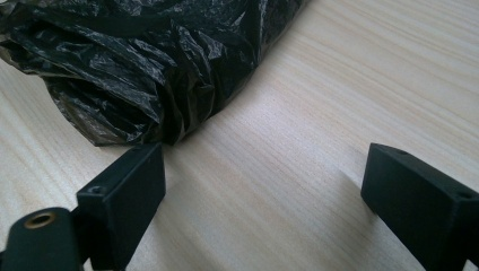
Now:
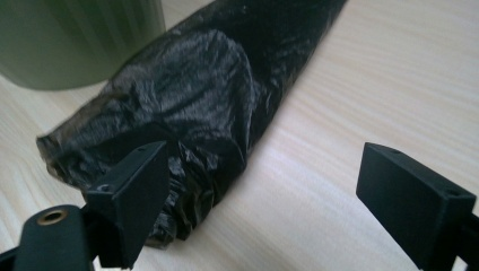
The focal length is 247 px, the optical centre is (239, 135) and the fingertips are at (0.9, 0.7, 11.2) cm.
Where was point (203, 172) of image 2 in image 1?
[202, 61]
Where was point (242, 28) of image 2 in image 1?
out of view
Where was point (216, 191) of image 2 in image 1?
[217, 89]
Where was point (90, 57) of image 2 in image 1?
out of view
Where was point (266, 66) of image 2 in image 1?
out of view
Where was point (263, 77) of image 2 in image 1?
out of view
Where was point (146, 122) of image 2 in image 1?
[133, 16]
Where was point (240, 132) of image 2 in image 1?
[251, 26]
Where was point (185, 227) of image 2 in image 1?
[175, 122]
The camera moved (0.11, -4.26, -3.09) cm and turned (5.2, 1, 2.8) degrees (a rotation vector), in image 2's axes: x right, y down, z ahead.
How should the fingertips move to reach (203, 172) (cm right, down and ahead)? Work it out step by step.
In image 1: (202, 61)
Lens distortion: small
Without the rotation = (202, 61) rotated by (-5.2, -1, -2.8) degrees = (195, 87)
Shift in y = 87 - 172 = -85 px
Pixels from centre = 87 - 135 = -48 px
Depth = (focal length × move down - pixels from centre × move ahead) / shift = (247 × (-4.26) - (-48) × (-3.09)) / (-85) = (-1052.22 - 148.32) / (-85) = -1200.54 / (-85) = 14.1 cm
Right of the camera = (x - centre x) × depth / focal length = (203 - 239) × 14.1 / 247 = -2.1 cm
Down from the camera = (y - centre y) × depth / focal length = (172 - 135) × 14.1 / 247 = 2.1 cm
Offset = (right, down, depth) - fingertips = (-2.1, 2.1, 14.1) - (0.9, 0.7, 11.2) = (-3.0, 1.4, 2.9) cm
Between the fingers? no
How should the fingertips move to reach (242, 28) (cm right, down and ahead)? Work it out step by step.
In image 1: out of view, so can't triangulate
Estimated depth ≈ 21.3 cm
Right of the camera = (x - centre x) × depth / focal length = (242 - 239) × 21.3 / 247 = 0.3 cm
Down from the camera = (y - centre y) × depth / focal length = (28 - 135) × 21.3 / 247 = -9.2 cm
Offset = (right, down, depth) - fingertips = (0.3, -9.2, 21.3) - (0.9, 0.7, 11.2) = (-0.6, -9.9, 10.1) cm
Between the fingers? no
